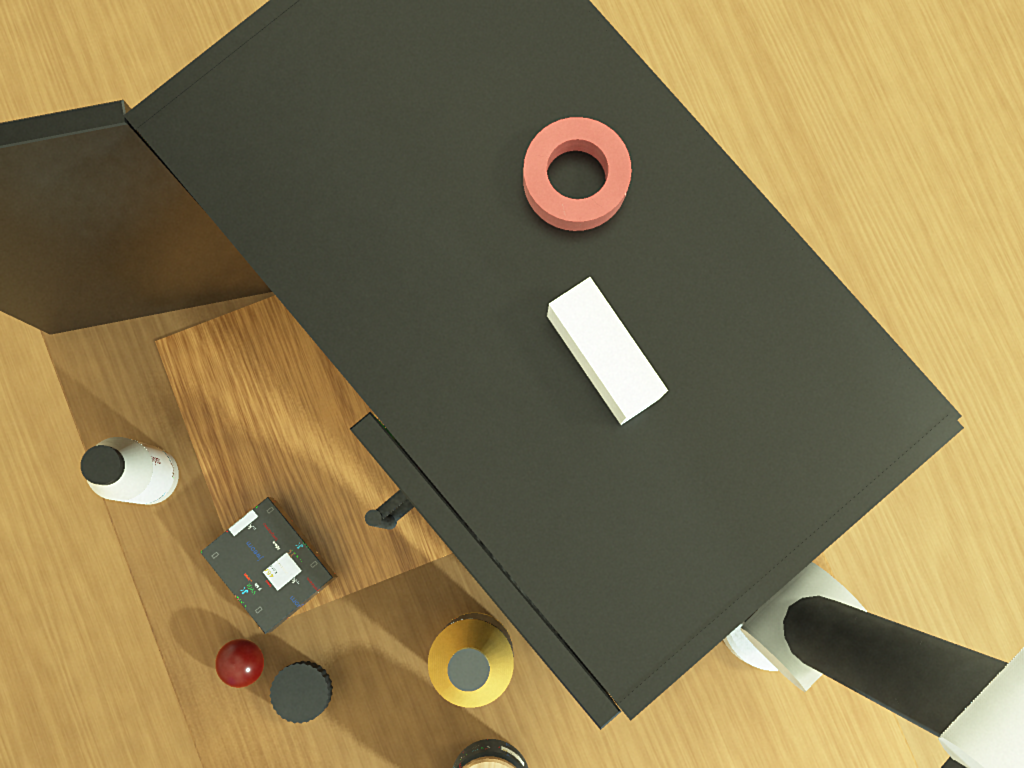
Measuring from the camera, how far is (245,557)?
1.062m

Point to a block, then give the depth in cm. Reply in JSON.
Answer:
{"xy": [605, 350], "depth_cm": 63.4}

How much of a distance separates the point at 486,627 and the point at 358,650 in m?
0.171

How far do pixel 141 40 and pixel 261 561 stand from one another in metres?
1.128

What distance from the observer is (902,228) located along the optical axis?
73.93 inches

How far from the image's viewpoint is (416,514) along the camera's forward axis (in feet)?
3.604

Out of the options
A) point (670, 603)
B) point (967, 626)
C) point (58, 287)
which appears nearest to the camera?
point (670, 603)

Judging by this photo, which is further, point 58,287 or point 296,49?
point 58,287

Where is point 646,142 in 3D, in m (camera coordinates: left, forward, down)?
(-0.072, 0.683, -0.128)

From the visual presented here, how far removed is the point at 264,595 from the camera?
3.473 feet

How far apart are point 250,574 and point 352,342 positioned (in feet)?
1.480

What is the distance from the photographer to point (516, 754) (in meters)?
1.038

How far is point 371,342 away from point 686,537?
0.627 feet

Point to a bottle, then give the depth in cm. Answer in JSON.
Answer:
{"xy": [471, 660], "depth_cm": 91.1}

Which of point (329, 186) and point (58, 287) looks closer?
point (329, 186)

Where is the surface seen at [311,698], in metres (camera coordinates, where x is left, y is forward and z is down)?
(0.165, 1.054, 0.258)

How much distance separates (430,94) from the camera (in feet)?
2.250

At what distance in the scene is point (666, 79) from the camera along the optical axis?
1.906 metres

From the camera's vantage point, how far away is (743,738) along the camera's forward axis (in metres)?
1.077
